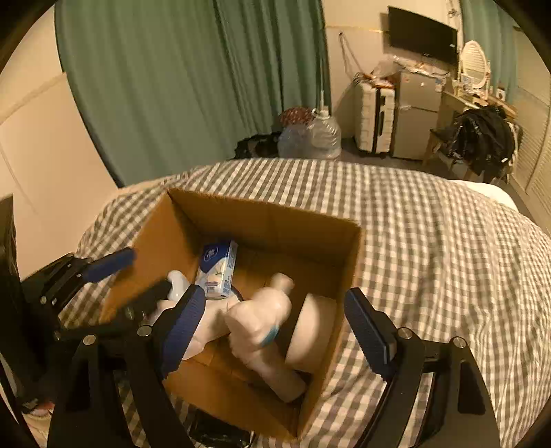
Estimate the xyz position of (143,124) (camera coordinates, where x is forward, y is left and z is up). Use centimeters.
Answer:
(76.4, 60.4, 49.9)

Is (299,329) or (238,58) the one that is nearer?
(299,329)

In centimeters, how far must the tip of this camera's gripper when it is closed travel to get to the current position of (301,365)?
9.0

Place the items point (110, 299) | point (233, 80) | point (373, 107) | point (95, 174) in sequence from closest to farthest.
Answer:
point (110, 299)
point (95, 174)
point (373, 107)
point (233, 80)

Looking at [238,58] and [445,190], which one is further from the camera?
[238,58]

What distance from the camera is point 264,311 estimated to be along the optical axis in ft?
0.595

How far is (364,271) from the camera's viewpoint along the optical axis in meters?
0.241

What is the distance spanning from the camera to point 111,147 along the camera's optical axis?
1.939 ft

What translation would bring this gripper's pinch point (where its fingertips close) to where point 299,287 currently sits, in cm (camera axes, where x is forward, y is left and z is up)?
(10.7, -2.9, -2.8)

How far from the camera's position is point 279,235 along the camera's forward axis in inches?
8.76

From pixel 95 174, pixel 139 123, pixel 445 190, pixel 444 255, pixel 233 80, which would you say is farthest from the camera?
pixel 233 80

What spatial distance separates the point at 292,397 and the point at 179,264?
0.672 ft

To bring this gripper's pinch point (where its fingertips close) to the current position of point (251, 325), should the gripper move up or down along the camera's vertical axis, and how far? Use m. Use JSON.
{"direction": "down", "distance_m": 0.041}

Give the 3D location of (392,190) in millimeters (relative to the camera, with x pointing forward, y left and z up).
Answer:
(321, -204, 70)

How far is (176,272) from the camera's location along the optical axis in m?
0.229

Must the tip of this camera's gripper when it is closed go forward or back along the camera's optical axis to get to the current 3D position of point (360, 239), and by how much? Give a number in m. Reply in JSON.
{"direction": "forward", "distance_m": 0.027}

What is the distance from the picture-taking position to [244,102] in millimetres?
1735

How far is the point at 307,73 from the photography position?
1.468 m

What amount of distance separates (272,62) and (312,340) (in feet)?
6.548

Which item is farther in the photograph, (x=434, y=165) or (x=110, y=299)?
(x=434, y=165)

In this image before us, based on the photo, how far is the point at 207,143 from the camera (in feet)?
4.622

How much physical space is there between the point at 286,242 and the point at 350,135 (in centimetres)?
194.5

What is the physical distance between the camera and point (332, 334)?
15.2 cm

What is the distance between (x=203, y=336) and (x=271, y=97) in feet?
6.738

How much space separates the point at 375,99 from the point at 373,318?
5.306 feet

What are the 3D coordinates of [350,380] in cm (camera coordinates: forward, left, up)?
(17.5, -8.1, -15.7)

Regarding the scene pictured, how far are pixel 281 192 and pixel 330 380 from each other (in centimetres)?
29.4
